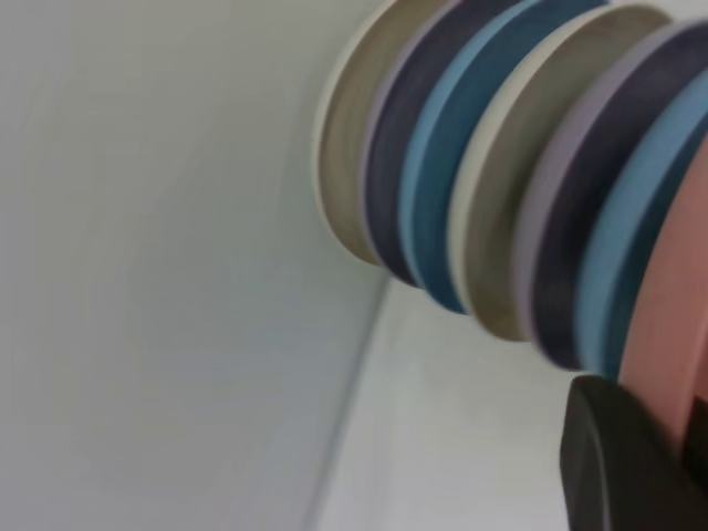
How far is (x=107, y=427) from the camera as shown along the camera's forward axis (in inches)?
18.76

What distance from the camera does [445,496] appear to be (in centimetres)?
55.0

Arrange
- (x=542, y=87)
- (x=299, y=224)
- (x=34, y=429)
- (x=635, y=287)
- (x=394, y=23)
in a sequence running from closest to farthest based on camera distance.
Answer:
(x=635, y=287) → (x=542, y=87) → (x=394, y=23) → (x=34, y=429) → (x=299, y=224)

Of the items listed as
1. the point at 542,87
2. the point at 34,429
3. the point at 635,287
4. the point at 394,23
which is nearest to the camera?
the point at 635,287

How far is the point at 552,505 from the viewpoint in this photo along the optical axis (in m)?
0.496

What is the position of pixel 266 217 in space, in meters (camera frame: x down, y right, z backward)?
(-0.042, -0.071, -0.500)

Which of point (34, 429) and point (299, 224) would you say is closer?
point (34, 429)

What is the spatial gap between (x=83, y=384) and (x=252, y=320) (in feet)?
0.420

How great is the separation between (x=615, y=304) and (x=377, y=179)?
0.477 feet

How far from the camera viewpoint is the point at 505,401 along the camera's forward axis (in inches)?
20.39

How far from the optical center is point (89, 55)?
0.386 meters

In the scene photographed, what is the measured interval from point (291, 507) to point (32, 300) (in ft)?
1.063

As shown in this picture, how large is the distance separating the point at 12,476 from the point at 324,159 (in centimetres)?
29.0

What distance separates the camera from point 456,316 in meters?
0.551

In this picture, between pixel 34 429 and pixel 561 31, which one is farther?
pixel 34 429

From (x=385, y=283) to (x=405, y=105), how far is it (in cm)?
25.5

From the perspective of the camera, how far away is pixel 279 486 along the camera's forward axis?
61.1cm

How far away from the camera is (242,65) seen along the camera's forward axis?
17.67 inches

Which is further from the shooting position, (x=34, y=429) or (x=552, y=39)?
(x=34, y=429)

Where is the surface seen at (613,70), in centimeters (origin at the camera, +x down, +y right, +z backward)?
(-9.4, 11.7, -31.7)

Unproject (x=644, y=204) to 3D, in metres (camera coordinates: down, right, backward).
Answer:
(-0.029, 0.116, -0.280)

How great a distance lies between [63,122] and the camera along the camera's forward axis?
38.9 cm

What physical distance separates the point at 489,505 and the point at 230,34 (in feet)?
1.274
